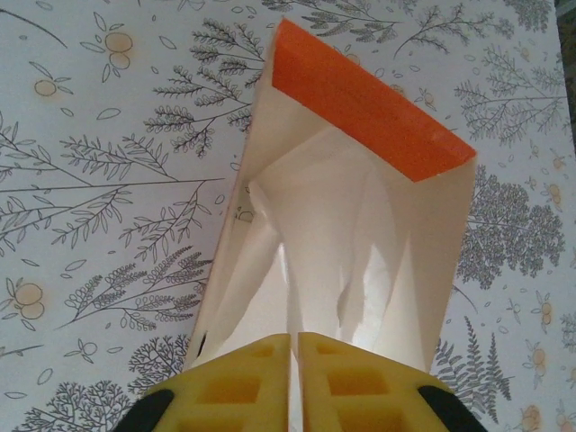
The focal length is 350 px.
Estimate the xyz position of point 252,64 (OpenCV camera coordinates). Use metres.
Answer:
(-0.023, -0.089, 0.207)

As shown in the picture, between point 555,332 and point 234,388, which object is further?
point 555,332

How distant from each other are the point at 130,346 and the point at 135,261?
0.04 m

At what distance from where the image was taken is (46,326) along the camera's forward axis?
159mm

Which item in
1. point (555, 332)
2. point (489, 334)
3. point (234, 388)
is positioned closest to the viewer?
point (234, 388)

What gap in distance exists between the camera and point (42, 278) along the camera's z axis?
160 millimetres

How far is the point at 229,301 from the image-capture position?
0.19m

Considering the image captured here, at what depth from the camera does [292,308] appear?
192mm

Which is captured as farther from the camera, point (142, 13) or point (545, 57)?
point (545, 57)

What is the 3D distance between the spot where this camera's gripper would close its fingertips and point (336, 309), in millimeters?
104

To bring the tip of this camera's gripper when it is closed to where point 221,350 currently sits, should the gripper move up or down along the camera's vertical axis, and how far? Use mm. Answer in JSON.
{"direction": "down", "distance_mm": 36}

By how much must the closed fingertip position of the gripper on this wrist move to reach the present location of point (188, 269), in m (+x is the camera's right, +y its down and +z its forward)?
(-0.054, -0.008, 0.090)

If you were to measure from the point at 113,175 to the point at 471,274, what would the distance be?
238 millimetres

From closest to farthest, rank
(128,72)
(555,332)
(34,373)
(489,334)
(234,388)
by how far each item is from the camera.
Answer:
(234,388) → (34,373) → (128,72) → (489,334) → (555,332)

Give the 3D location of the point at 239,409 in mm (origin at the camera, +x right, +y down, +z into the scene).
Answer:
(-8, 32, 58)

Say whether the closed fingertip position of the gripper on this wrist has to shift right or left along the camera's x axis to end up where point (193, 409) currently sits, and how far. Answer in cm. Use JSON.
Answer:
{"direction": "left", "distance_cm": 1.7}

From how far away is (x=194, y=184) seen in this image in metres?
0.19

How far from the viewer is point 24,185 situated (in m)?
0.16

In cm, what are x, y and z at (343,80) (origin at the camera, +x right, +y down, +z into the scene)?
(1.1, -2.9, 7.5)

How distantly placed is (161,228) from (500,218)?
24.1cm

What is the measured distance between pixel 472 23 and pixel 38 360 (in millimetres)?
358

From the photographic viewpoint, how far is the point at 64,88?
171 millimetres

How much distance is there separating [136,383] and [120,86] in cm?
14.9

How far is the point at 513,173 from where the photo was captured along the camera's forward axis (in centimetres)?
27.5

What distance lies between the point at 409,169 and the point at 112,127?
15.4 centimetres

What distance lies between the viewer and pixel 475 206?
0.26 metres
